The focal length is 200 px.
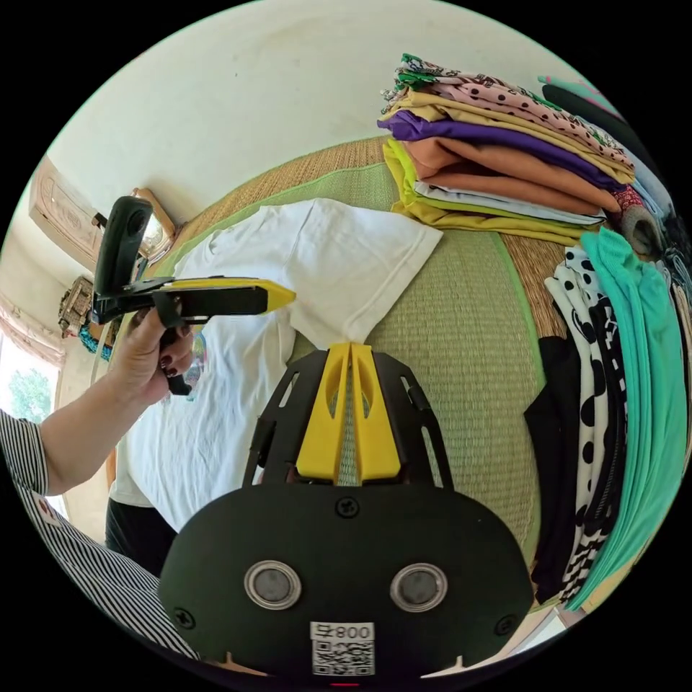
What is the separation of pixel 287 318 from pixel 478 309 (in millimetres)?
198

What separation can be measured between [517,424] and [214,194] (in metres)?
1.03

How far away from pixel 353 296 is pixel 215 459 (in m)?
0.25

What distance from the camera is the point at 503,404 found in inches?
5.22

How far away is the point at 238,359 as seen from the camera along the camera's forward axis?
0.760 feet

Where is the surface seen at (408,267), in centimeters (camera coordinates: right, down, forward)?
(6.6, -8.8, 20.1)

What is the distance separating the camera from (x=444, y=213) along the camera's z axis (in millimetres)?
196

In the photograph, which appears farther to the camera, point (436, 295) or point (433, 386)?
point (436, 295)

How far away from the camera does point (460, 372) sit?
0.15 m

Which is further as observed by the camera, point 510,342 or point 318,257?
point 318,257

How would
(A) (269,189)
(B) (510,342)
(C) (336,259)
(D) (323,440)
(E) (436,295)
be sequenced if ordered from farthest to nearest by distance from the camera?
(A) (269,189), (C) (336,259), (E) (436,295), (B) (510,342), (D) (323,440)

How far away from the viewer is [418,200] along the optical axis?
193 mm

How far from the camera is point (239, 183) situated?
20.63 inches

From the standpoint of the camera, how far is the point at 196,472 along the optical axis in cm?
19.3

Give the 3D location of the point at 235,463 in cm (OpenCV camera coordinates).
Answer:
(-12.4, 12.5, 18.3)

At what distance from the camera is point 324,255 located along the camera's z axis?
0.800ft

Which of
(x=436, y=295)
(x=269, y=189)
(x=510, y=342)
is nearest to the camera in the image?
(x=510, y=342)

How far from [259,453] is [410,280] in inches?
7.78

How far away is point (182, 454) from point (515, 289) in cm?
46.8

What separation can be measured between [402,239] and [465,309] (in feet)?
0.37

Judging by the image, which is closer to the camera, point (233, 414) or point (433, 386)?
point (433, 386)

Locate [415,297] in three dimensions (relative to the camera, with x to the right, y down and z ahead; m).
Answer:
(0.068, -0.052, 0.190)

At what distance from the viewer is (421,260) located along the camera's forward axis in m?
0.20
